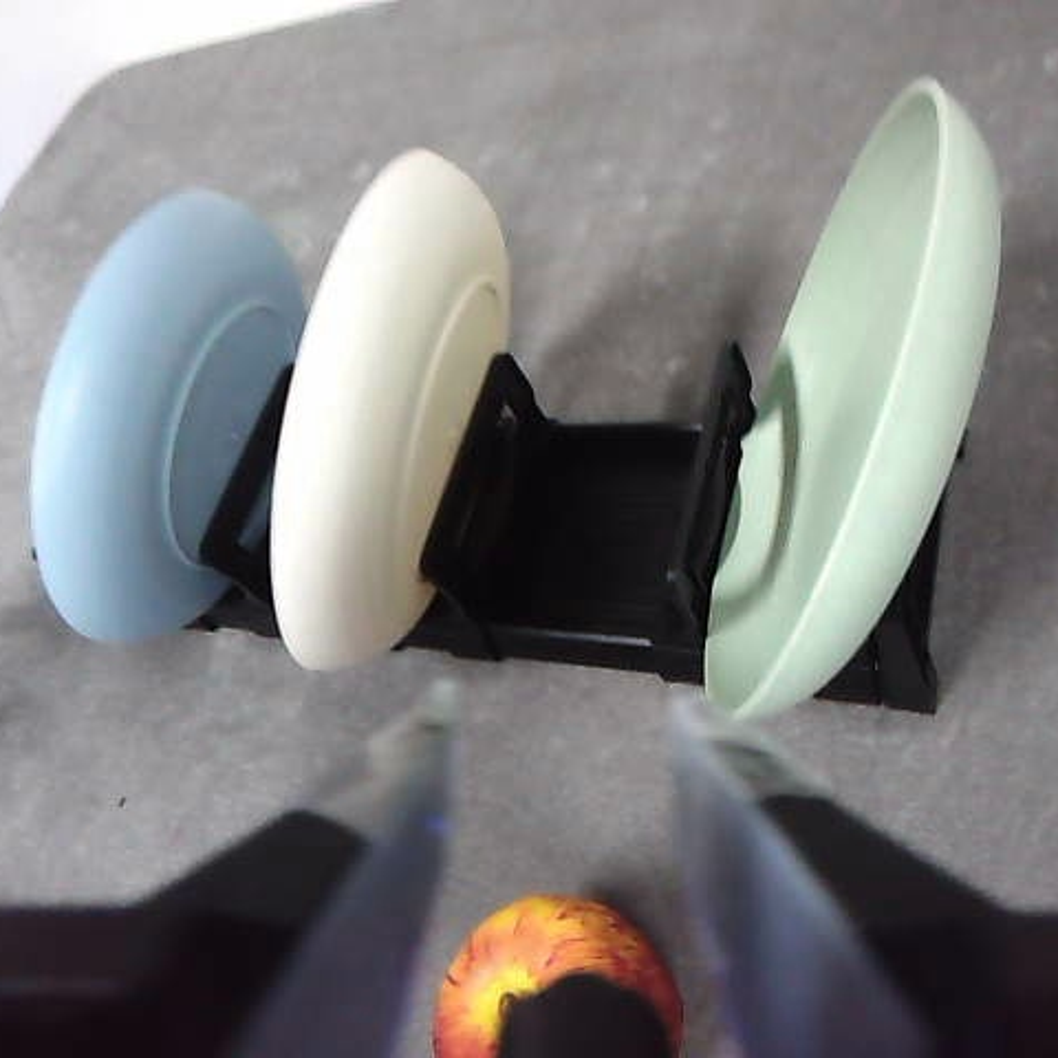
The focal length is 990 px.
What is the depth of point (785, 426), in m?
0.396
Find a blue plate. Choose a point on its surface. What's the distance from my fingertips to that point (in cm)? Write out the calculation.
Where the fingertips would meet: at (565, 717), depth ≈ 13.4 cm
Blue plate: at (184, 329), depth ≈ 37.6 cm
Forward = object depth - fingertip depth = 37.6 - 13.4 = 24.2 cm
Right of the fingertips ≈ -14.4 cm
Down from the fingertips ≈ -10.0 cm
Distance = √(forward² + right² + down²) = √(24.2² + (-14.4)² + (-10.0)²) = 29.9 cm
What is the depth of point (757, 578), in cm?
37.7
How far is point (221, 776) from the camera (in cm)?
45.4
